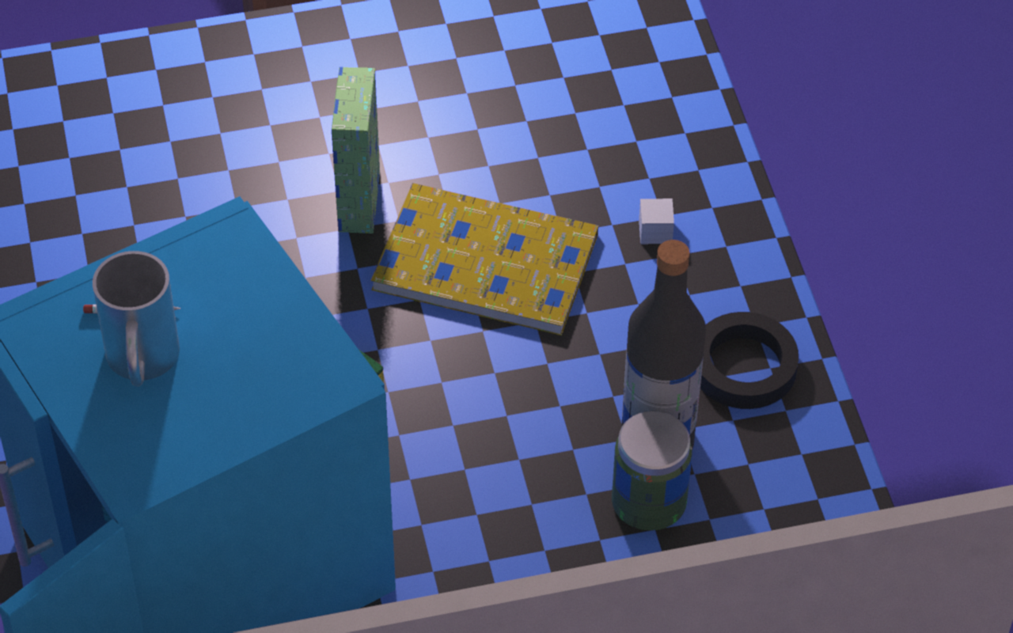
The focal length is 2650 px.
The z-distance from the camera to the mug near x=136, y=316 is 2.29 m.
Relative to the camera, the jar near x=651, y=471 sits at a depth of 2.57 m.
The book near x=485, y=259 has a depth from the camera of 2.85 m.
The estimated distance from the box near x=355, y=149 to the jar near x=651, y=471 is 0.49 m.
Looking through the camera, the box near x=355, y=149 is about 2.79 m away.
